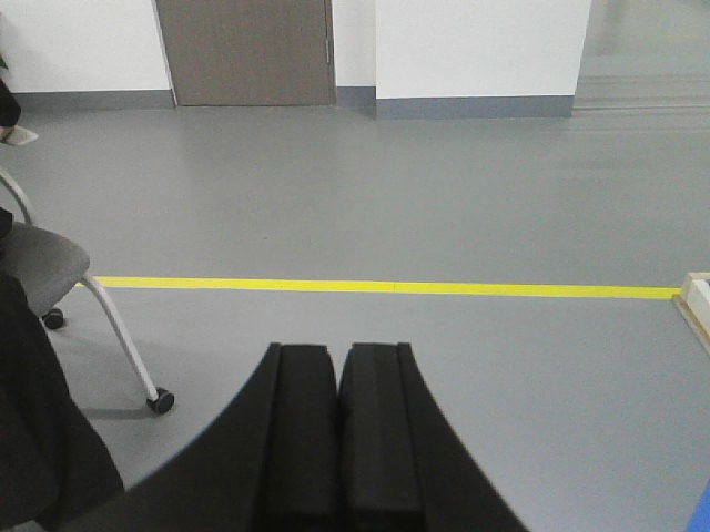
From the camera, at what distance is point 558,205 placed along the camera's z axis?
6.412 ft

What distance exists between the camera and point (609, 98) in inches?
109.30

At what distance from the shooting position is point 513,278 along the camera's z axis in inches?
63.15

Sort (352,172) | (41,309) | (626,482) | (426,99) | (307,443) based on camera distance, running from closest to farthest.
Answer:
(307,443), (41,309), (626,482), (352,172), (426,99)

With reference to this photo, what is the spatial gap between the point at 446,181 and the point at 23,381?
1.688 meters

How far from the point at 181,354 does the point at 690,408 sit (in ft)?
3.878

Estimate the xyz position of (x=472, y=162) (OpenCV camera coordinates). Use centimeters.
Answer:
(55.1, -33.2, 229.5)

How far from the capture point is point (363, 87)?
2938 millimetres

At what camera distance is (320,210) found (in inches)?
79.49

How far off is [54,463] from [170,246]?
107.7cm

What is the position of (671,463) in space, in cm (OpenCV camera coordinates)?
(64.3, 43.3, 106.5)

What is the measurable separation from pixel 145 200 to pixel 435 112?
57.19 inches

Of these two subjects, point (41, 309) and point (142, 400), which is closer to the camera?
point (41, 309)

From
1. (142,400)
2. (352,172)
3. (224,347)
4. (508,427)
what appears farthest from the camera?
(352,172)

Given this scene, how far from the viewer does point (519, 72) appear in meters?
2.604

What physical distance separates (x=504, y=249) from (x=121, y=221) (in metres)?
1.360

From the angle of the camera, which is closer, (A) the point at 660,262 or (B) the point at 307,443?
(B) the point at 307,443

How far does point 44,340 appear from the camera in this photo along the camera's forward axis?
32.91 inches

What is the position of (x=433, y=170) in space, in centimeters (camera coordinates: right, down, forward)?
(38.2, -29.6, 226.0)

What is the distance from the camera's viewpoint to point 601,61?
2.676m

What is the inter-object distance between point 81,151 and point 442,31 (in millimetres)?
1795

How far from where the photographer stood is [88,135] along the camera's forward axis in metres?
2.797

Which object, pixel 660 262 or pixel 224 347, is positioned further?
pixel 660 262
